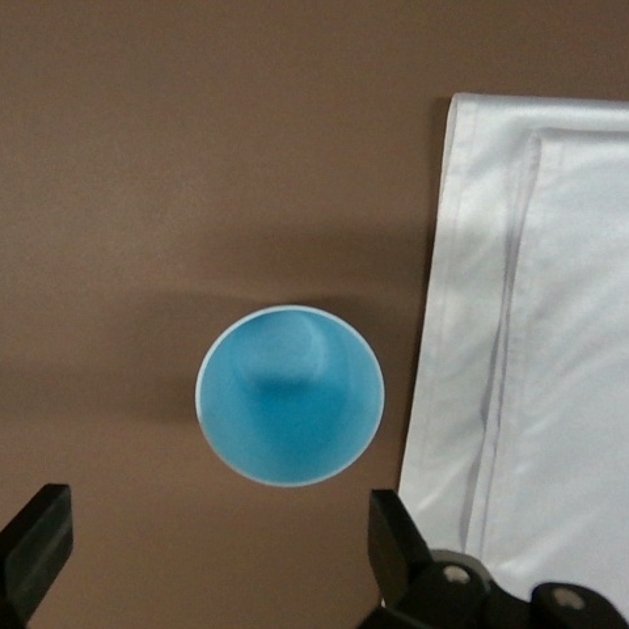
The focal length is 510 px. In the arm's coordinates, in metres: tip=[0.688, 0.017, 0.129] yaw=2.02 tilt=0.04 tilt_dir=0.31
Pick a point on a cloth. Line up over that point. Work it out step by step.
Cloth: at (535, 471)
Where the gripper would land: (229, 450)
Gap right in the picture: about 0.173 m
Gap up in the picture: about -0.046 m
Picture right, in the arm's axes = (cos(yaw), sin(yaw)) = (cos(2.02), sin(2.02)) = (-0.434, 0.901)
Picture up, in the arm's axes = (-sin(yaw), cos(yaw)) = (-0.901, -0.434)
Move = gap right * picture right + gap up * picture up = 0.173 * (-0.434, 0.901) + (-0.046) * (-0.901, -0.434) = (-0.034, 0.176) m
Target = tip + move = (0.688, 0.017) + (-0.034, 0.176) = (0.654, 0.193) m
Length of the move = sqrt((-0.034)^2 + 0.176^2) = 0.179 m
Already lined up (within 0.02 m)? 0.179 >= 0.02, so no
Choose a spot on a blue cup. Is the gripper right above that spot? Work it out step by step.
Blue cup: at (291, 393)
Where the gripper would land: (229, 450)
Gap right in the picture: about 0.032 m
Gap up in the picture: about 0.004 m
Picture right, in the arm's axes = (cos(yaw), sin(yaw)) = (cos(2.02), sin(2.02)) = (-0.434, 0.901)
Picture up, in the arm's axes = (-sin(yaw), cos(yaw)) = (-0.901, -0.434)
Move = gap right * picture right + gap up * picture up = 0.032 * (-0.434, 0.901) + 0.004 * (-0.901, -0.434) = (-0.017, 0.027) m
Target = tip + move = (0.688, 0.017) + (-0.017, 0.027) = (0.671, 0.044) m
Length of the move = sqrt((-0.017)^2 + 0.027^2) = 0.032 m
Lined up (within 0.02 m)? 0.032 >= 0.02, so no
